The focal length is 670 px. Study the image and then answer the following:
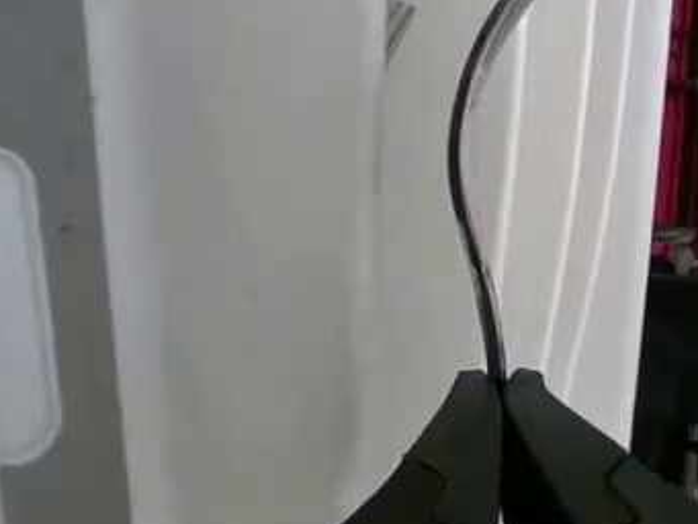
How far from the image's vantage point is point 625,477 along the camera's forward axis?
0.066 meters

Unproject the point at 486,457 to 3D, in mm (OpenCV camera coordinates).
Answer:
(16, 22, 73)

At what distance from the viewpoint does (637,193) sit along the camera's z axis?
261mm

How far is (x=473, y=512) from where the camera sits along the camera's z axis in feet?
0.201

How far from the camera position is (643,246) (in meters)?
0.280

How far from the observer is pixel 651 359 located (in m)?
0.361

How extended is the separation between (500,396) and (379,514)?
38 millimetres

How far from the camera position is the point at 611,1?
8.30 inches

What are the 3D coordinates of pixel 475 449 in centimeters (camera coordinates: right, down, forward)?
(1.5, 2.2, 7.5)

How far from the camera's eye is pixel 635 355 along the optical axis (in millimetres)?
287

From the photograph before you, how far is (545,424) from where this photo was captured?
0.081 metres
